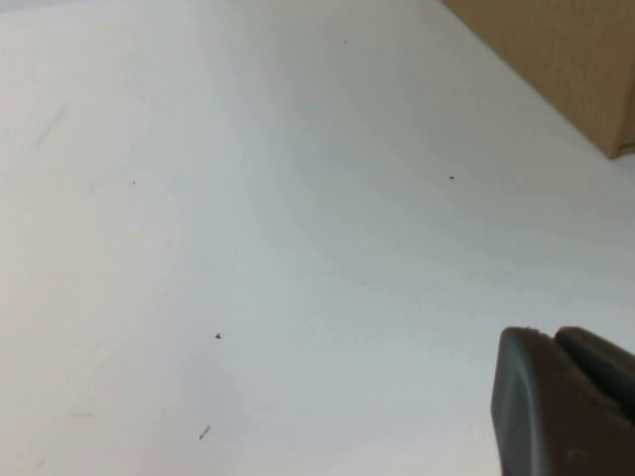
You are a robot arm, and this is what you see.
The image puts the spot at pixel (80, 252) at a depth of 35.1cm.
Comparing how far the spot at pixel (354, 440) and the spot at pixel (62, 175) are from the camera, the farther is the spot at pixel (62, 175).
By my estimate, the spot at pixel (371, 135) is 40.0cm from the camera.
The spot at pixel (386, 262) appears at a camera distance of 31.1cm.
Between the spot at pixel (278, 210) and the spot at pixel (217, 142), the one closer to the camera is the spot at pixel (278, 210).
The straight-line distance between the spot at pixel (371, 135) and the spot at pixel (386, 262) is 12.0cm.
